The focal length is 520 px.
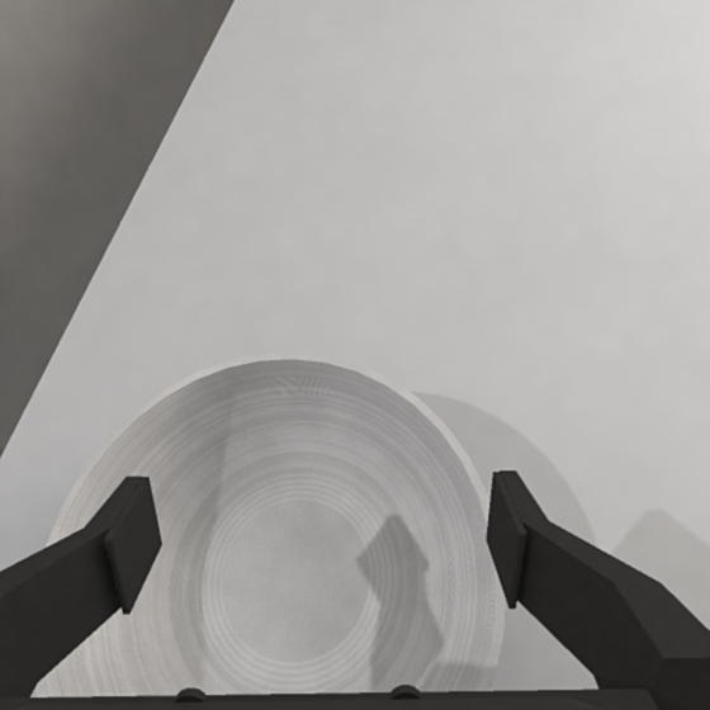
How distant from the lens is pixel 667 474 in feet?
0.70

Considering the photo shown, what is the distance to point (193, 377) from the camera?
0.20 meters

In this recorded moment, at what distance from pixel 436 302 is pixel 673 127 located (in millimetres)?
176

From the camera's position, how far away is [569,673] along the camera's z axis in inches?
7.37

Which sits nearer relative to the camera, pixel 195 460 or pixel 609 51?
pixel 195 460

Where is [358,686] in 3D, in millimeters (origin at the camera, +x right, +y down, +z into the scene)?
(1, 118, 186)

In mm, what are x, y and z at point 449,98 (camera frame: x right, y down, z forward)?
(59, -161, 330)

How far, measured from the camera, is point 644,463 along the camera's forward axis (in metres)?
0.22

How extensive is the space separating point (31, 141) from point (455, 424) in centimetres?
69.0

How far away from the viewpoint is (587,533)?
0.680 feet

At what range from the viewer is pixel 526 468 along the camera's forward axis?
0.22m

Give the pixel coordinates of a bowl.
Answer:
(293, 540)

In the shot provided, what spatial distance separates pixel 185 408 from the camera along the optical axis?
8.13 inches

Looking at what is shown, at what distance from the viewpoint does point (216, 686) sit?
0.19 m

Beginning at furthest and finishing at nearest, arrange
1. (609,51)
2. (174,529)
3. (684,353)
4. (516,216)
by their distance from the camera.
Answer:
(609,51)
(516,216)
(684,353)
(174,529)

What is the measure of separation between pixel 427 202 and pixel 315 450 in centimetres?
15.5

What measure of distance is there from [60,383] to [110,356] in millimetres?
28

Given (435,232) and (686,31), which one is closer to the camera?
(435,232)
